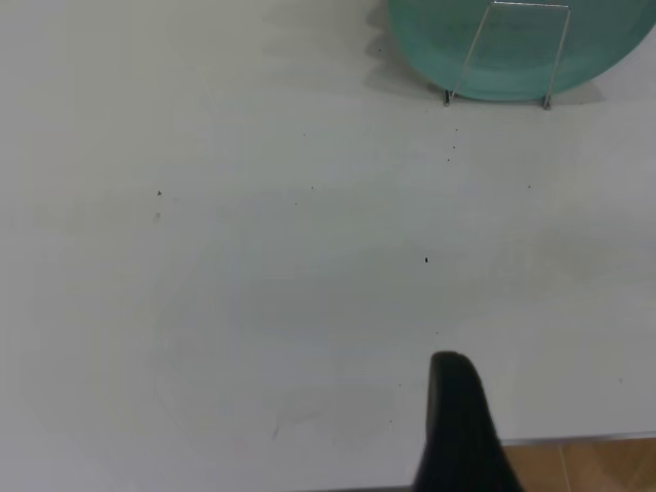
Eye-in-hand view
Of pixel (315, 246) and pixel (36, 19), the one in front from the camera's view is pixel (315, 246).
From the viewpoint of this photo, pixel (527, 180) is 507 mm away.
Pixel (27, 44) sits 570 mm from the camera.
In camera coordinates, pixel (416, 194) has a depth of 503 mm.
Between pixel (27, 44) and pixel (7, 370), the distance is 302 mm.
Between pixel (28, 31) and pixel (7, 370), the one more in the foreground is pixel (7, 370).
